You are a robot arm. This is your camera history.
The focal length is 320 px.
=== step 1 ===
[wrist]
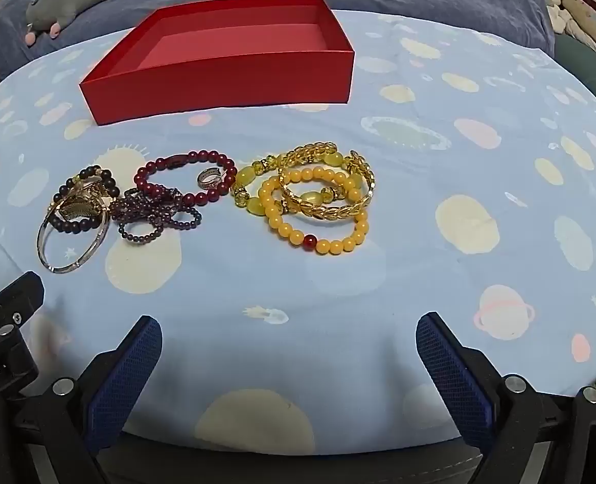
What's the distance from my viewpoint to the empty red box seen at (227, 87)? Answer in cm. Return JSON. {"value_cm": 23.5}
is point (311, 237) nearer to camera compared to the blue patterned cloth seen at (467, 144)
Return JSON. {"value": true}
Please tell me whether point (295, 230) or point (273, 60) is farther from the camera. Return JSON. {"value": "point (273, 60)"}
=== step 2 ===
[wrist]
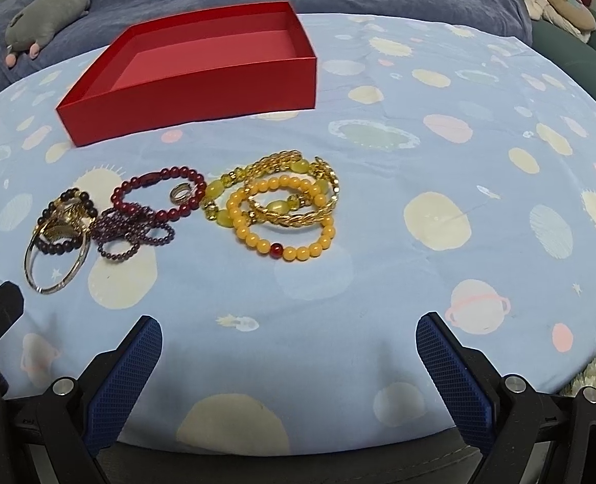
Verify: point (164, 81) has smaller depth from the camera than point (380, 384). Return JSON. {"value": false}
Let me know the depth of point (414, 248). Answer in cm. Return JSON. {"value_cm": 18.1}
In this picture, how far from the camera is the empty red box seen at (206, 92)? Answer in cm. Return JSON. {"value_cm": 23.4}
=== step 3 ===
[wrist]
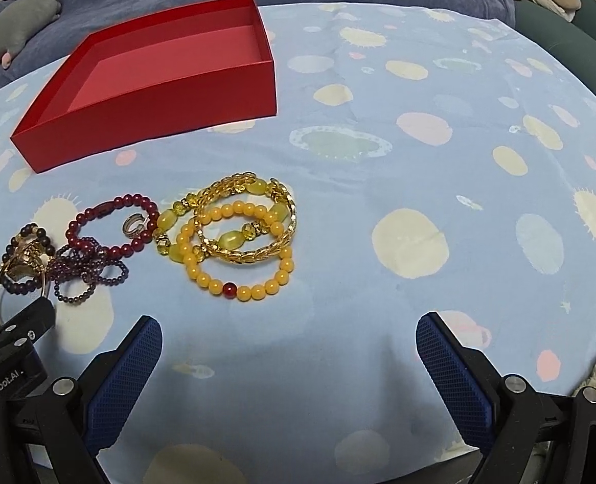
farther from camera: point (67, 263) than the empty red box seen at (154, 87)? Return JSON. {"value": false}
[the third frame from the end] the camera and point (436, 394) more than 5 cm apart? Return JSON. {"value": true}
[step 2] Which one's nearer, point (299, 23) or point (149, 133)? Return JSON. {"value": "point (149, 133)"}
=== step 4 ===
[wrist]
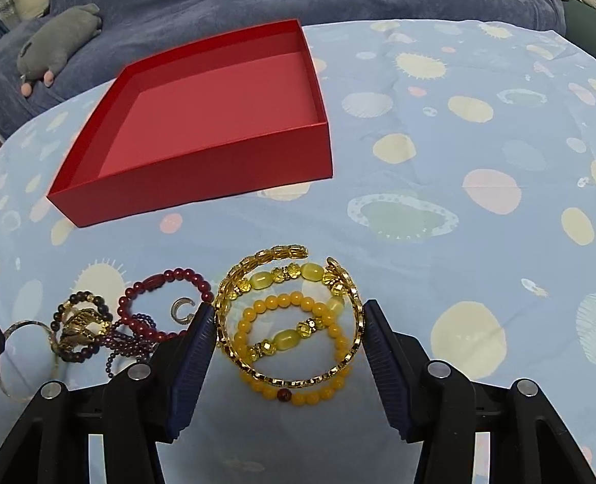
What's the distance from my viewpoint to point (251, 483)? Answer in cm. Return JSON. {"value_cm": 12.9}
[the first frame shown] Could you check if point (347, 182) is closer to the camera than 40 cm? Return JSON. {"value": true}
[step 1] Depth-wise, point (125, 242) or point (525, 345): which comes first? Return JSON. {"value": "point (525, 345)"}
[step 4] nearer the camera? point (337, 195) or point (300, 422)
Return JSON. {"value": "point (300, 422)"}
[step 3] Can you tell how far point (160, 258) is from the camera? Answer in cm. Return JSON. {"value_cm": 17.6}
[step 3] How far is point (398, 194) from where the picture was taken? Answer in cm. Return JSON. {"value_cm": 19.7}
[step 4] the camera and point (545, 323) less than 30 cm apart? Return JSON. {"value": true}
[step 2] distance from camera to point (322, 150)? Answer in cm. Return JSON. {"value_cm": 23.0}
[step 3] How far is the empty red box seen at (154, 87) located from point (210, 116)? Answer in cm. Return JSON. {"value_cm": 5.2}
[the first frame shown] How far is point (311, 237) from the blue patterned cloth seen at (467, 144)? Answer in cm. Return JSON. {"value_cm": 16.9}
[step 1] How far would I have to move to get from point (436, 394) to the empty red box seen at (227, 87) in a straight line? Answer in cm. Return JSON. {"value_cm": 25.8}
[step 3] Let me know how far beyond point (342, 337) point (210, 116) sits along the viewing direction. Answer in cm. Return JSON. {"value_cm": 7.9}
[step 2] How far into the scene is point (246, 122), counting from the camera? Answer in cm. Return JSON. {"value_cm": 25.2}
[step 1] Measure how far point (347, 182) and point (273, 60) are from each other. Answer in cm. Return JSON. {"value_cm": 11.8}
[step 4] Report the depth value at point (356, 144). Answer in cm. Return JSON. {"value_cm": 24.6}
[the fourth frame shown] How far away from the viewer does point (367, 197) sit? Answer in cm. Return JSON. {"value_cm": 21.4}
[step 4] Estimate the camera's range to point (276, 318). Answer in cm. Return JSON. {"value_cm": 17.9}
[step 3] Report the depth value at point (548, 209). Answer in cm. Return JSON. {"value_cm": 19.0}
